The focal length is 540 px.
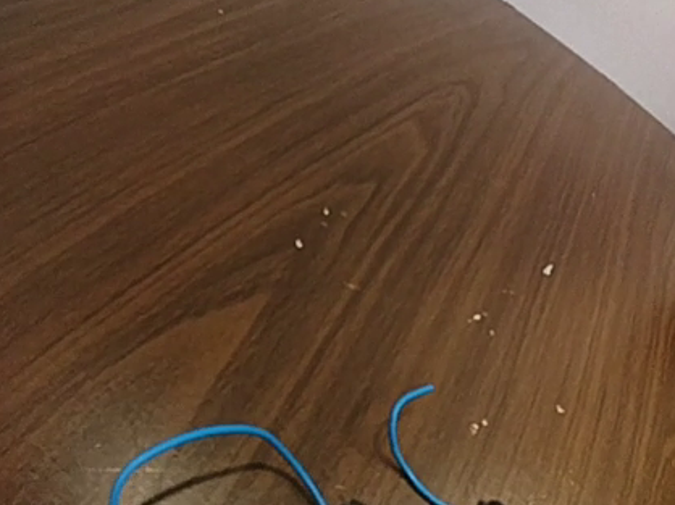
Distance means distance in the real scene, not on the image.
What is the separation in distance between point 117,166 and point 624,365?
23.2cm

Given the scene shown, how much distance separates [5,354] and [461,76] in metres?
0.309

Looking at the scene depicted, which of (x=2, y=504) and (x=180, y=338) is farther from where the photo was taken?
(x=180, y=338)

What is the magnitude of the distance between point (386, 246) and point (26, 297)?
13.4 centimetres

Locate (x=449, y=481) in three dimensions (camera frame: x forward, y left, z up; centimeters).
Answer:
(15.8, -3.4, -7.2)

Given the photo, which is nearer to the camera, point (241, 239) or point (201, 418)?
point (201, 418)

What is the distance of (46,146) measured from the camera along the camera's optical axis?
180 mm

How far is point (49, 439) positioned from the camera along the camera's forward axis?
124mm

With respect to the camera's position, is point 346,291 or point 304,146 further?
point 304,146

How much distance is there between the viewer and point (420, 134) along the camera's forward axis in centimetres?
27.6

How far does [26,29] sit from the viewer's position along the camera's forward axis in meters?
0.213

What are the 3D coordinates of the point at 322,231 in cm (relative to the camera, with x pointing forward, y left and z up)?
(20.7, 0.6, 0.8)

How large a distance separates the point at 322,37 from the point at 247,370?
8.50 inches

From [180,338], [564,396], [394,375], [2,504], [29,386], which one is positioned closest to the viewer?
[2,504]

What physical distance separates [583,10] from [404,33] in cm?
28.7

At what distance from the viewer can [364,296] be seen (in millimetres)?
194

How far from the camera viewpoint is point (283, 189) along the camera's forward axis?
21.3 cm

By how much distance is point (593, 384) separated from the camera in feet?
0.684

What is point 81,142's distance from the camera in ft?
0.614

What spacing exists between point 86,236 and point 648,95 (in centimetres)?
58.5

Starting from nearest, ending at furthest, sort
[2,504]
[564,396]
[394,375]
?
[2,504] < [394,375] < [564,396]

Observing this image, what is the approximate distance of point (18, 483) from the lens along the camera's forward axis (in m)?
0.114

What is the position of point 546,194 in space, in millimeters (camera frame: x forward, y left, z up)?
(290, -118, 33)
